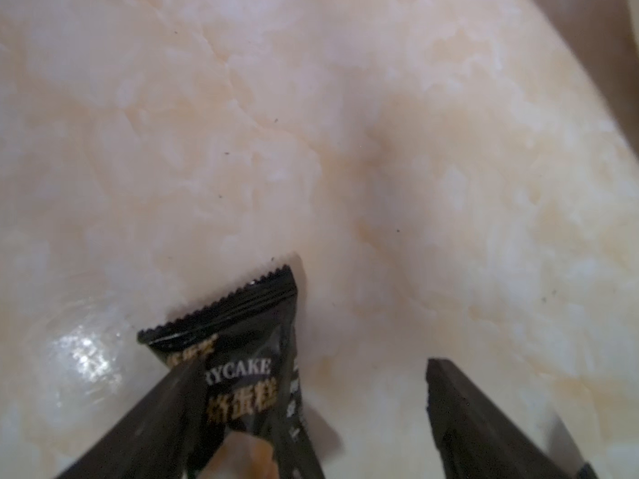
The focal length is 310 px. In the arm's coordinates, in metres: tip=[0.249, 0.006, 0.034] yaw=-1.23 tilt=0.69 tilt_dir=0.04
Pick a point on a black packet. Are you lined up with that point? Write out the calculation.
Black packet: pixel (244, 358)
Going straight down, the gripper lands at: (303, 363)
Error right in the picture ≈ -0.021 m
Error up in the picture ≈ 0.004 m
Picture right, in the arm's axes = (cos(yaw), sin(yaw)) = (cos(-1.23), sin(-1.23)) = (0.334, -0.942)
Picture up, in the arm's axes = (-sin(yaw), cos(yaw)) = (0.942, 0.334)
Move = error right · picture right + error up · picture up = -0.021 · (0.334, -0.942) + 0.004 · (0.942, 0.334) = (-0.003, 0.021) m
New position = tip + move = (0.249, 0.006) + (-0.003, 0.021) = (0.246, 0.027) m
Length of the move = √((-0.003)² + 0.021²) = 0.021 m
Lined up (within 0.02 m)? 0.021 ≥ 0.02, so no
